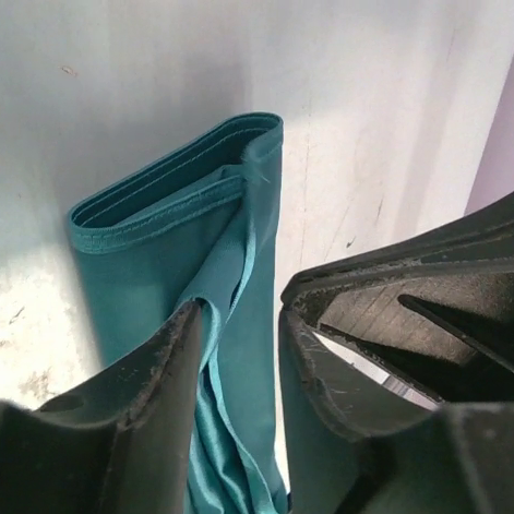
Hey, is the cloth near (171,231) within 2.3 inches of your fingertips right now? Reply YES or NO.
YES

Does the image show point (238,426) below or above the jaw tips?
below

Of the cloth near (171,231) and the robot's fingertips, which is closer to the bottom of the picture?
the robot's fingertips

